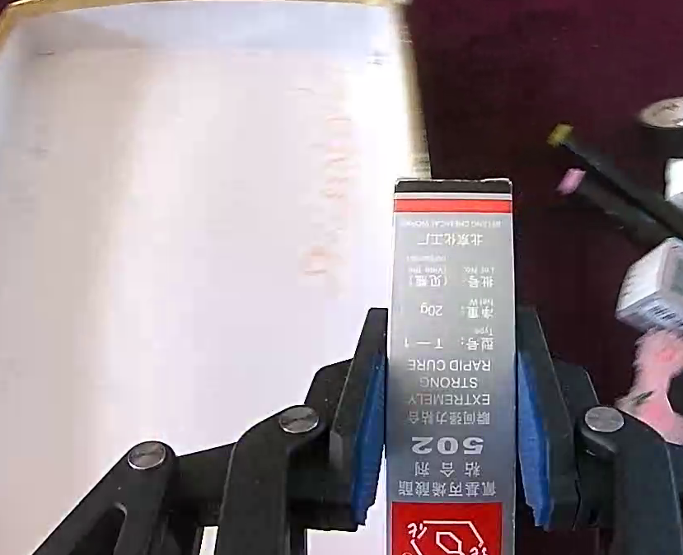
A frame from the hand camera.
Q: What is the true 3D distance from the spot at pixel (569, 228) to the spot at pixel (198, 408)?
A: Around 20.3 centimetres, point to point.
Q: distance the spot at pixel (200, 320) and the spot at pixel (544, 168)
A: I'd say 19.5 centimetres.
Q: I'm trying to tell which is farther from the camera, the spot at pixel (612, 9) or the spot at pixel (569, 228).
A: Probably the spot at pixel (612, 9).
